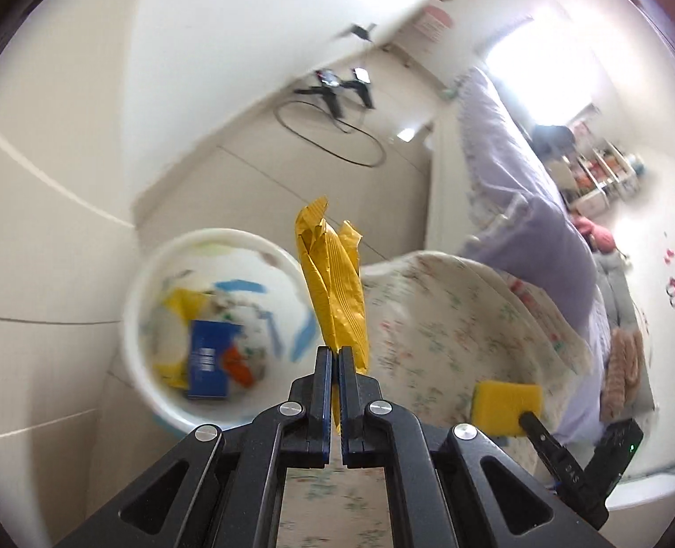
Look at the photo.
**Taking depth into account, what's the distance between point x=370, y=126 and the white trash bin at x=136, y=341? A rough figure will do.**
The distance of point x=370, y=126 from the white trash bin at x=136, y=341 is about 1201 mm.

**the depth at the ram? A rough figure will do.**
I can't find the ram in this picture.

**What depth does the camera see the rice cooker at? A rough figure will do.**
This photo doesn't show any rice cooker.

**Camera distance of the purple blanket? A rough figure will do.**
The purple blanket appears at a camera distance of 336 mm.

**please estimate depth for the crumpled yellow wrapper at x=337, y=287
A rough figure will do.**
The depth of the crumpled yellow wrapper at x=337, y=287 is 132 mm.

